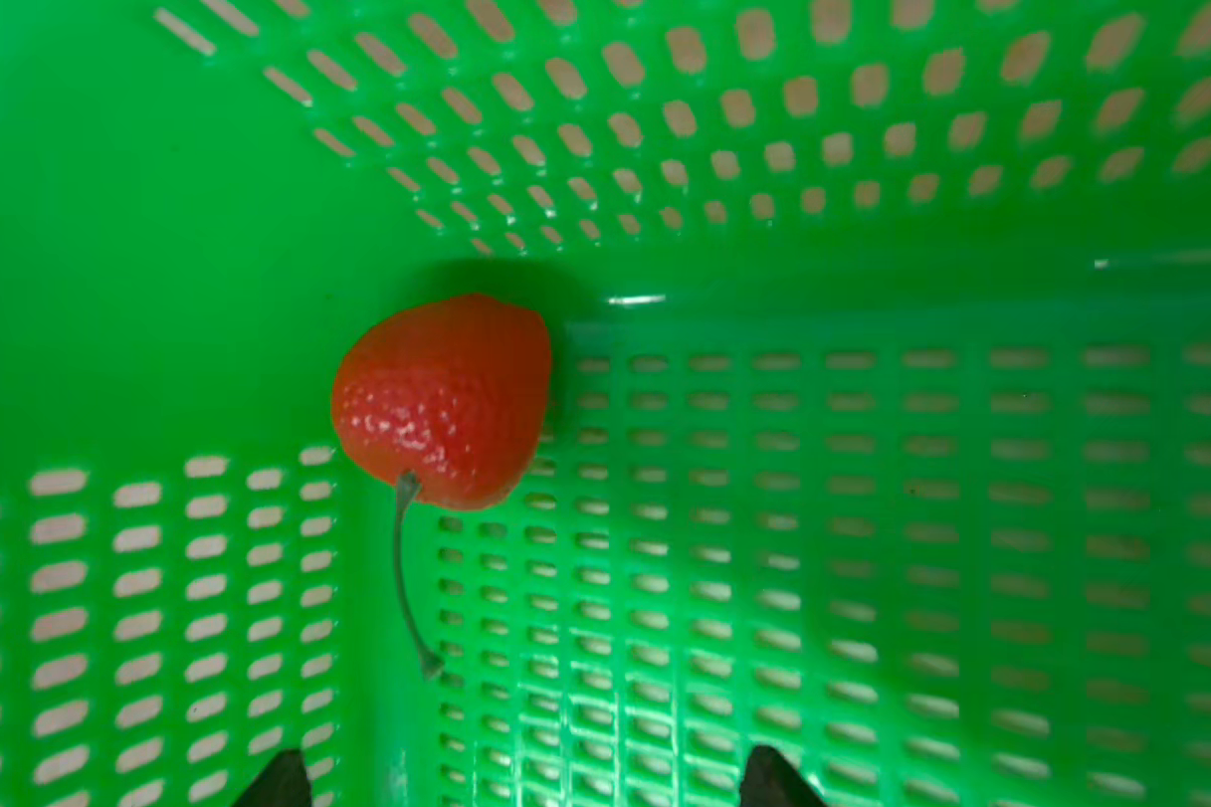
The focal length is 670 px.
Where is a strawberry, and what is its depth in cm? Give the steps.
Position in the image: (444, 377)
Opposite edges: (336, 430), (499, 502)
Size in the image = √((499 - 336)² + (502 - 430)²) = 178 px
Physical size ≈ 3.2 cm
Distance = focal length × physical size / size in the image = 670 × 3.2 / 178 = 12.0 cm
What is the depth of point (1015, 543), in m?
0.106
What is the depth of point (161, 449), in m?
0.122
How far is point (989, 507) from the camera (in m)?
0.107
